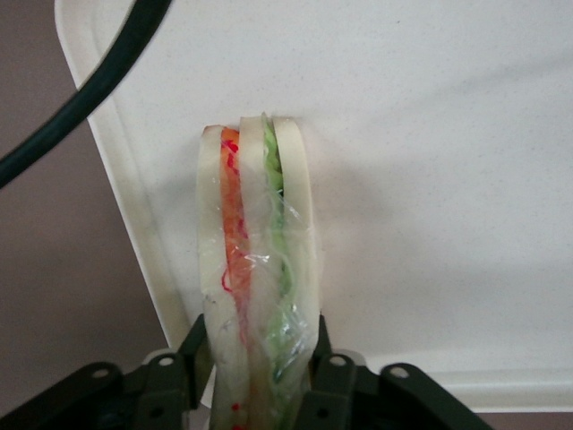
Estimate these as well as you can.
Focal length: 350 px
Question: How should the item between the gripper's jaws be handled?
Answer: Gently, without squeezing it hard.

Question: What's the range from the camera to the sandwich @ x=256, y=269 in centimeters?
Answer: approx. 12.8 cm

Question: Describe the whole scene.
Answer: A wrapped sandwich with orange-red and green layers sits between two black gripper jaws, over a large off-white tray. The surface around the tray is a dull brownish mauve. A dark cable or tube curves across the top left corner.

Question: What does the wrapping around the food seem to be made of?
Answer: Thin, clear plastic.

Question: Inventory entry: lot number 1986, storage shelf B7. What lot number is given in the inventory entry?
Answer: 1986

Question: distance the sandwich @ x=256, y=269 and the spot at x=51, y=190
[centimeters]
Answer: approx. 16.3 cm

